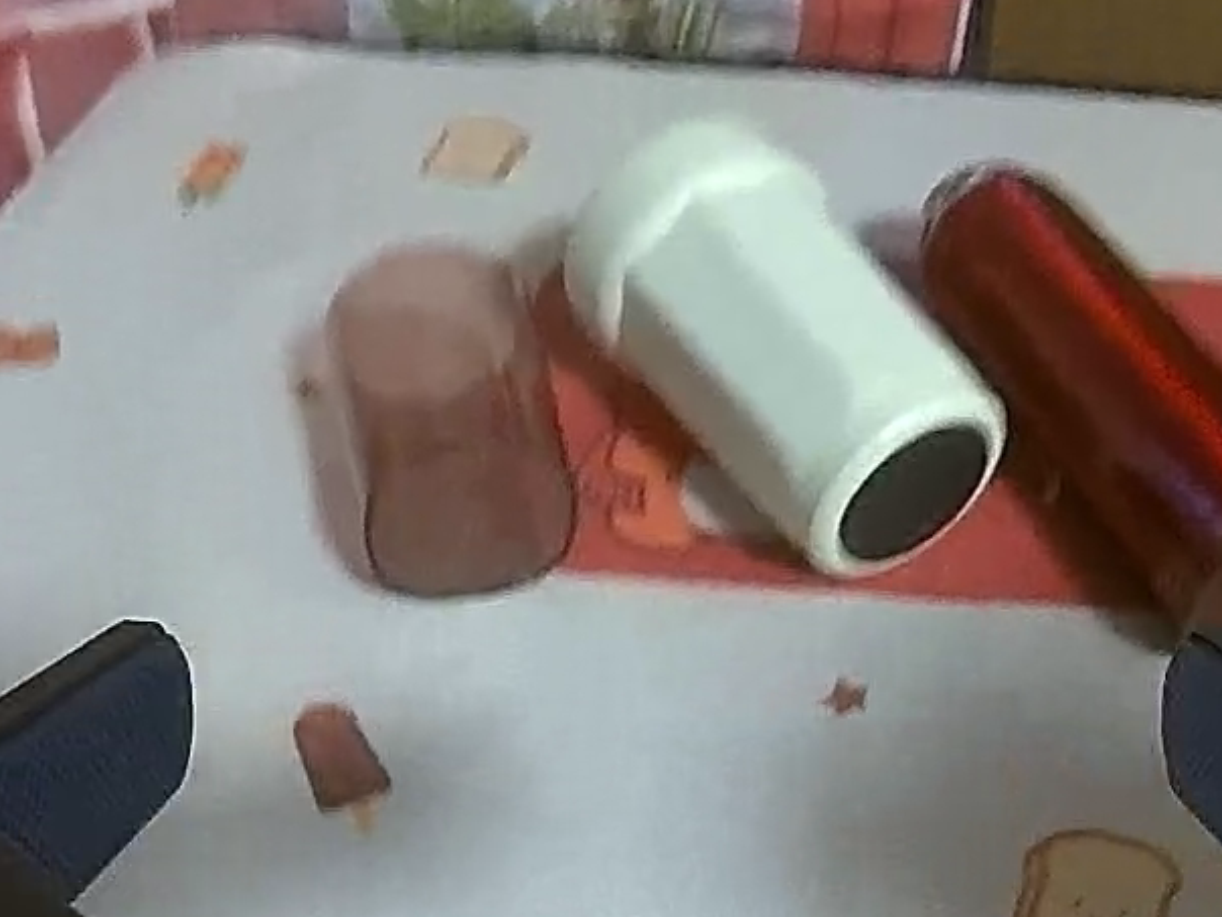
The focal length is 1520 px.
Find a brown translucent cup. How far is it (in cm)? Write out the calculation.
Position in the image: (433, 355)
Opposite edges: (413, 245), (484, 592)
Apparent span = √((484 − 413)² + (592 − 245)²) = 354 px
True span ≈ 11.2 cm
Distance = focal length × true span ÷ apparent span = 1520 × 11.2 ÷ 354 = 48.1 cm
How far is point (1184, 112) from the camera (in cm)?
69.6
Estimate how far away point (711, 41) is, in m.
0.94
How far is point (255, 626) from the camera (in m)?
0.43
